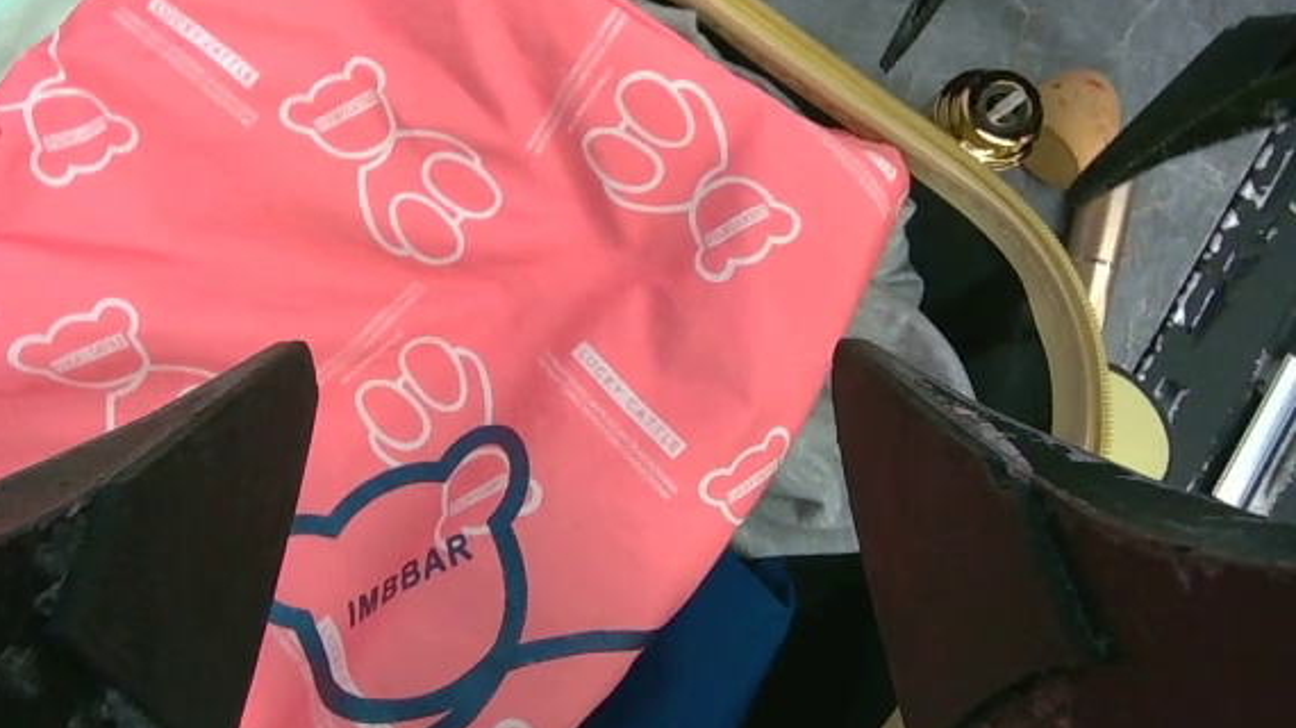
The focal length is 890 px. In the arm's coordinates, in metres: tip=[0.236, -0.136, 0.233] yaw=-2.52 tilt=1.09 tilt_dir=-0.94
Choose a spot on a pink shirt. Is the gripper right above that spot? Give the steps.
Pink shirt: at (364, 123)
Where the gripper would land: (584, 387)
Offset right in the picture ~ -0.063 m
Offset up in the picture ~ 0.076 m
Picture right, in the arm's axes = (cos(yaw), sin(yaw)) = (cos(-2.52), sin(-2.52)) = (-0.813, -0.582)
Picture up, in the arm's axes = (-sin(yaw), cos(yaw)) = (0.582, -0.813)
Move = offset right * picture right + offset up * picture up = -0.063 * (-0.813, -0.582) + 0.076 * (0.582, -0.813) = (0.095, -0.025) m
New position = tip + move = (0.236, -0.136) + (0.095, -0.025) = (0.331, -0.161) m
Length of the move = sqrt(0.095**2 + (-0.025)**2) = 0.098 m
Lined up (within 0.02 m)? 0.098 >= 0.02, so no
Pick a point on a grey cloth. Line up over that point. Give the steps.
Grey cloth: at (803, 515)
Where the gripper would land: (584, 387)
Offset right in the picture ~ 0.068 m
Offset up in the picture ~ -0.039 m
Picture right, in the arm's axes = (cos(yaw), sin(yaw)) = (cos(-2.52), sin(-2.52)) = (-0.813, -0.582)
Picture up, in the arm's axes = (-sin(yaw), cos(yaw)) = (0.582, -0.813)
Move = offset right * picture right + offset up * picture up = 0.068 * (-0.813, -0.582) + (-0.039) * (0.582, -0.813) = (-0.078, -0.008) m
New position = tip + move = (0.236, -0.136) + (-0.078, -0.008) = (0.158, -0.144) m
Length of the move = sqrt((-0.078)**2 + (-0.008)**2) = 0.078 m
Already lined up (within 0.02 m)? 0.078 >= 0.02, so no
